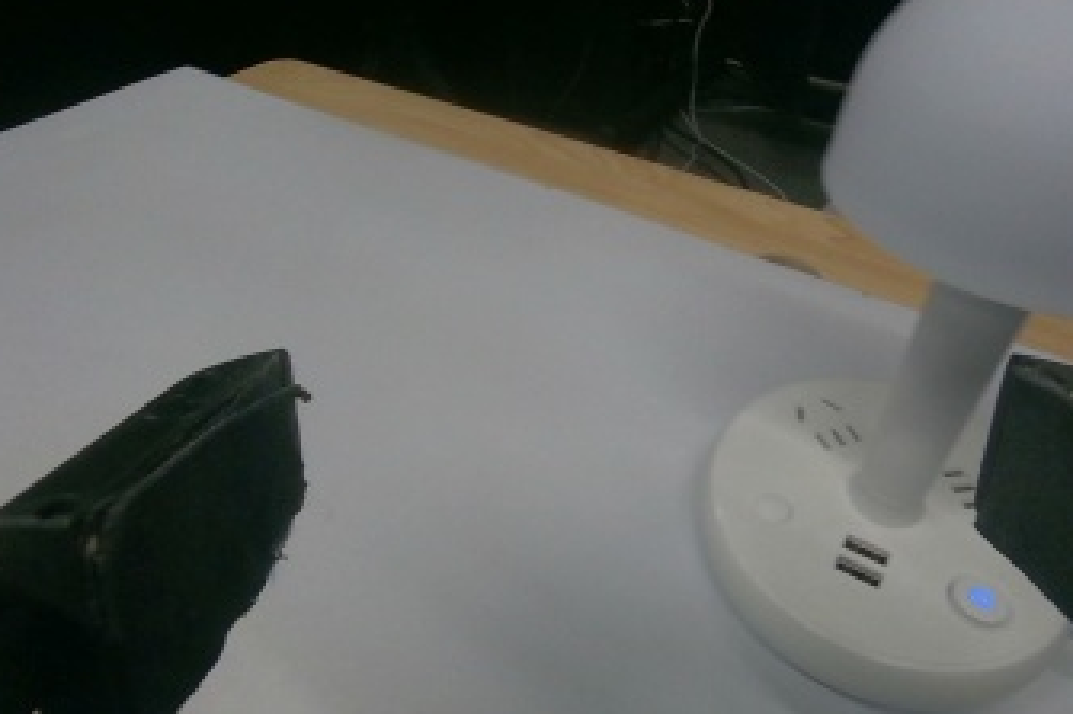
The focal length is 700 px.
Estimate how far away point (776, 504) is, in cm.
23.2
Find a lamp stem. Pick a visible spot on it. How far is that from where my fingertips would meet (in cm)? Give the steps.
Where the fingertips would meet: pixel (620, 379), depth ≈ 11.2 cm
Lamp stem: pixel (968, 324), depth ≈ 17.4 cm
Forward = object depth − fingertip depth = 17.4 − 11.2 = 6.2 cm
Right of the fingertips ≈ 9.2 cm
Down from the fingertips ≈ -1.0 cm
Straight-line distance = √(forward² + right² + down²) = √(6.2² + 9.2² + (-1.0)²) = 11.1 cm
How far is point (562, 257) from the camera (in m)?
0.390
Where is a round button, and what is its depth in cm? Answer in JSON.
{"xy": [978, 600], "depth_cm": 20.3}
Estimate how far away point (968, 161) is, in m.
0.126
